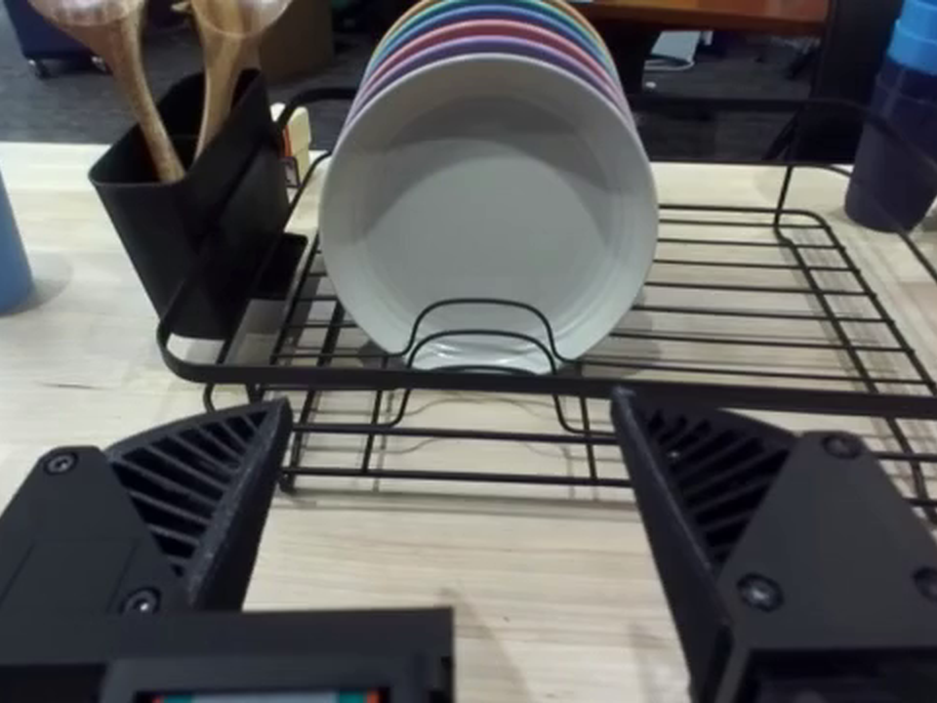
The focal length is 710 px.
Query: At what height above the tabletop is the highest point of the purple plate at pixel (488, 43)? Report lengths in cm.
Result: 17.2 cm
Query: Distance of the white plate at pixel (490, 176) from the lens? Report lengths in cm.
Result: 37.9 cm
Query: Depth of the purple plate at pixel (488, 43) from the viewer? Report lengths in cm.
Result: 35.4 cm
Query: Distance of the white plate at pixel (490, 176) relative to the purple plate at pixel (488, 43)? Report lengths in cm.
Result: 6.5 cm
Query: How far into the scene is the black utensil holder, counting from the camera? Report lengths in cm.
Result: 35.6 cm
